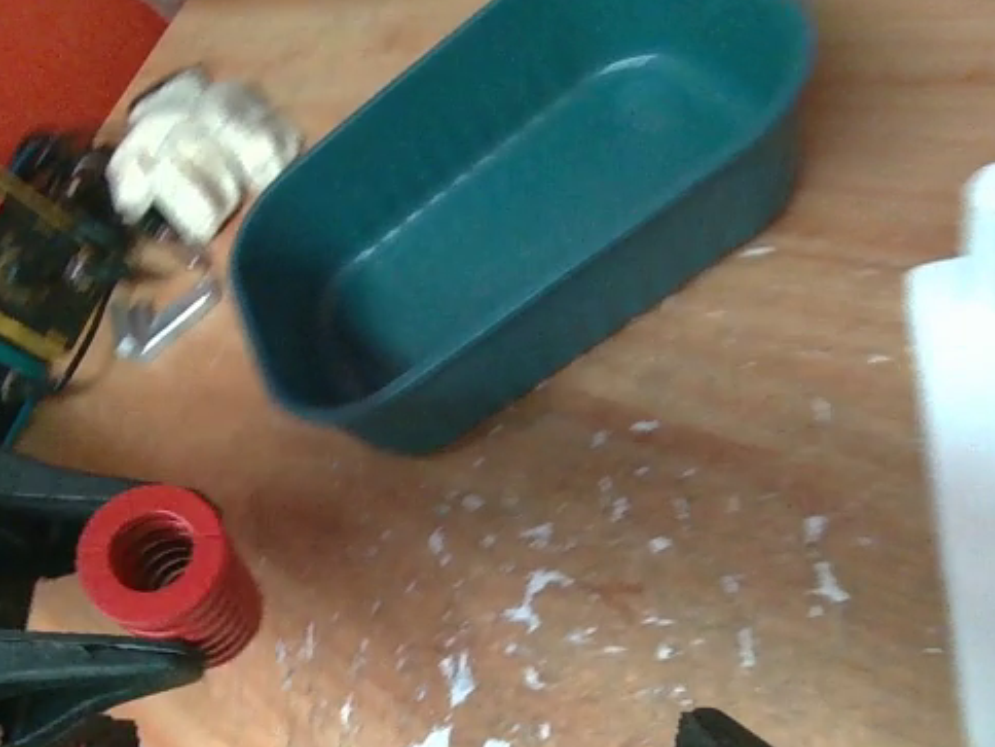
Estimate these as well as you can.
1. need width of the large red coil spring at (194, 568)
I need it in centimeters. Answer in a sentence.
For the large red coil spring at (194, 568), the width is 3 cm.
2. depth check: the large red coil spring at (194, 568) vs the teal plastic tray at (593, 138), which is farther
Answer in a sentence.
Comparing the large red coil spring at (194, 568) with the teal plastic tray at (593, 138), the object at greater depth is the teal plastic tray.
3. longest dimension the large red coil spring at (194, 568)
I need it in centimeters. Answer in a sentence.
Based on the photo, the length of the large red coil spring at (194, 568) is estimated at 4 cm.
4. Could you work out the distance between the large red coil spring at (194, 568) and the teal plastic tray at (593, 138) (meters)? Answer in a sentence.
The estimated distance from the teal plastic tray at (593, 138) to the large red coil spring at (194, 568) is 0.32 m.
